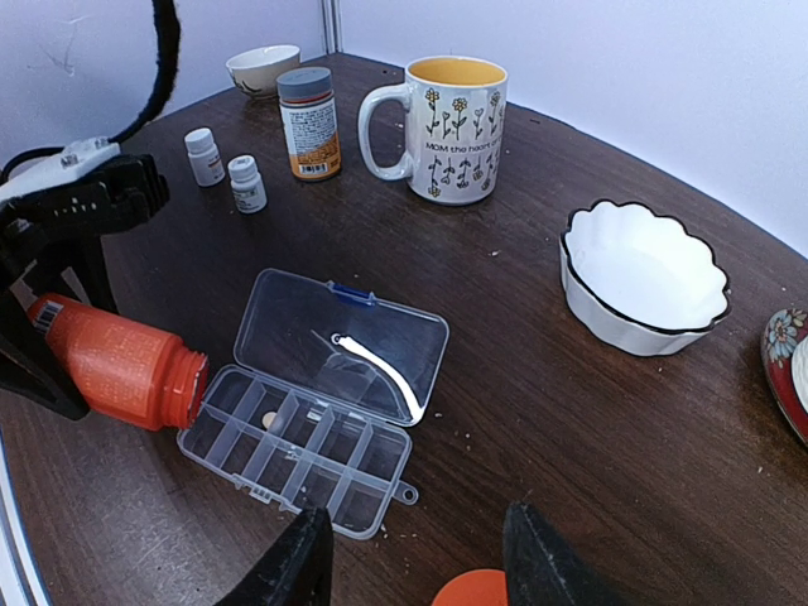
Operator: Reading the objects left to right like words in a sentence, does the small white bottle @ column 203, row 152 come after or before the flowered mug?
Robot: before
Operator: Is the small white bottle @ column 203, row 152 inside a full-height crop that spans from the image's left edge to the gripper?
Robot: yes
